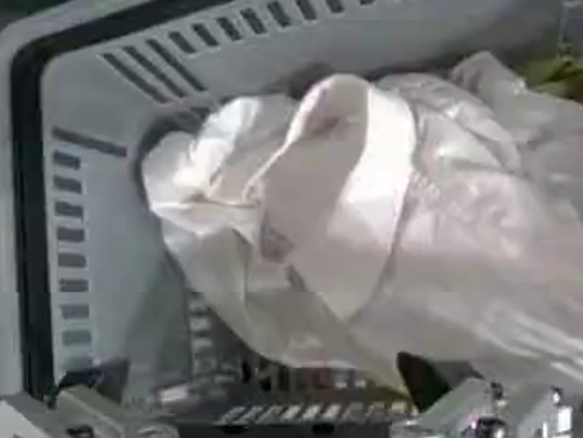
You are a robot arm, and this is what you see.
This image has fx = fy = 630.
- Tell me the distance from the camera to the grey laundry basket located at (42, 247).
- 355 mm
- What's the camera's distance to the point at (123, 239)?
- 424 mm
- Compute the depth of the point at (404, 220) in camera coordinates.
- 386 mm
